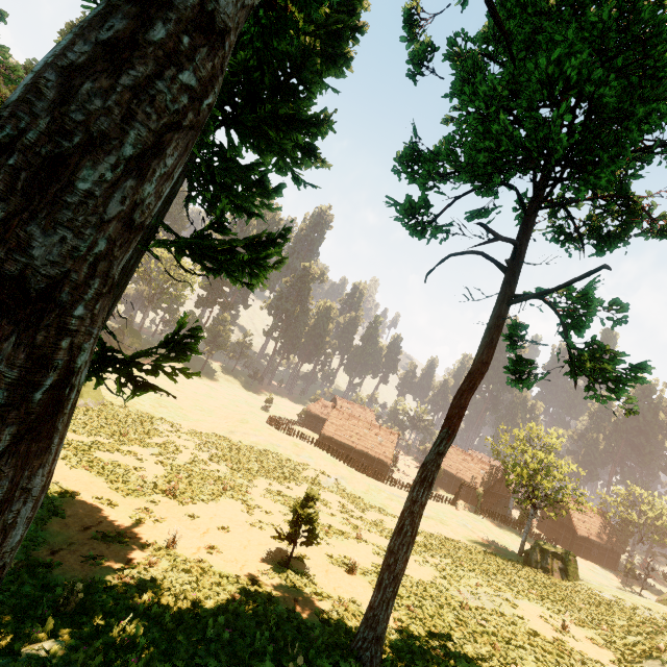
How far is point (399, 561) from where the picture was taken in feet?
35.6

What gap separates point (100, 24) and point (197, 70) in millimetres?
618

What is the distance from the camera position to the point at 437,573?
2120cm

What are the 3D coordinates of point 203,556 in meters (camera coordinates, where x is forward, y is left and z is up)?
(14.08, 5.48, -9.39)

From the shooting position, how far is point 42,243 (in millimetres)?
2012

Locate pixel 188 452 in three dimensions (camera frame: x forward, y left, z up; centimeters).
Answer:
(2692, 1174, -963)

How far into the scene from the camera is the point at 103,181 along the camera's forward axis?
2.19m

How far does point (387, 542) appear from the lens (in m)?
24.2

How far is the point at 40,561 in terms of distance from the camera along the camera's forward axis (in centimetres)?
1016

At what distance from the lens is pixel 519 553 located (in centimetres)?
3225

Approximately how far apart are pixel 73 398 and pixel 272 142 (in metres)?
11.8

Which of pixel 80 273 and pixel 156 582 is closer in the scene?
pixel 80 273

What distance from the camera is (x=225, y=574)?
1302 cm

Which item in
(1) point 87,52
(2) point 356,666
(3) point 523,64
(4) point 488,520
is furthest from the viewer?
(4) point 488,520

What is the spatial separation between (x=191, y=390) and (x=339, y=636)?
51.6 meters

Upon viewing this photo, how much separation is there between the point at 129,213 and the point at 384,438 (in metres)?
58.9

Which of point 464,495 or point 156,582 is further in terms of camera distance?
point 464,495

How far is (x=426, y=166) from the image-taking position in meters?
11.2

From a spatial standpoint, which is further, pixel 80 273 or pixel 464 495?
pixel 464 495

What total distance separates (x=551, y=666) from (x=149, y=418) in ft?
110

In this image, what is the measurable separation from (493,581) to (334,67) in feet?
98.2

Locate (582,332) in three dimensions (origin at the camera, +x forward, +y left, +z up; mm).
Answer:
(13242, -9870, 21)

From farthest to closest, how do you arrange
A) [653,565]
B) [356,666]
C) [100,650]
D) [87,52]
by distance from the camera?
1. [653,565]
2. [356,666]
3. [100,650]
4. [87,52]
